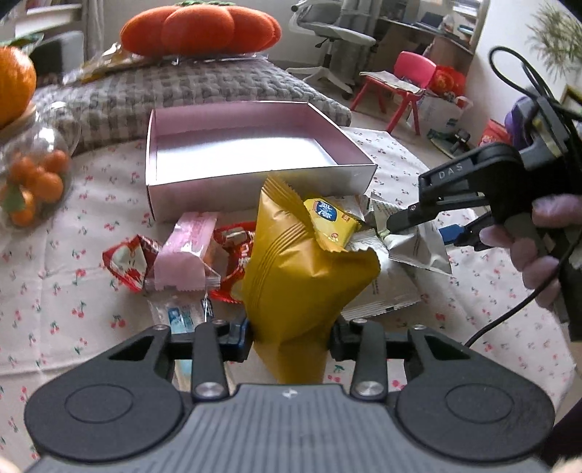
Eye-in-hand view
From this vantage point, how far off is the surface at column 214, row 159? Estimated at 32.7 cm.
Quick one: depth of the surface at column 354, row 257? The camera is 9.4 cm from the surface at column 354, row 257.
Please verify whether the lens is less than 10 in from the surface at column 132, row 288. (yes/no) yes
